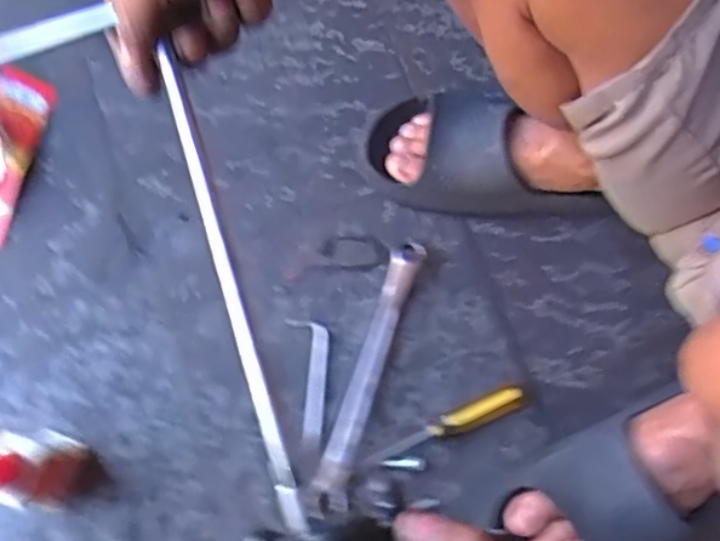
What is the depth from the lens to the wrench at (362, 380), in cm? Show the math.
Opposite edges: (407, 244), (322, 515)
Actual size across the line of sight ≈ 25.3 cm
Apparent size = √((407 - 322)² + (515 - 244)²) = 284 px
Focal length ≈ 720 px
Depth = focal length · actual size / apparent size = 720 · 25.3 / 284 = 64.1 cm
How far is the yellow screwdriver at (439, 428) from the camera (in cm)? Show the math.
Opposite edges: (363, 466), (523, 391)
Actual size across the line of sight ≈ 15.6 cm
Apparent size = √((523 - 363)² + (466 - 391)²) = 177 px
Depth = focal length · actual size / apparent size = 720 · 15.6 / 177 = 63.5 cm
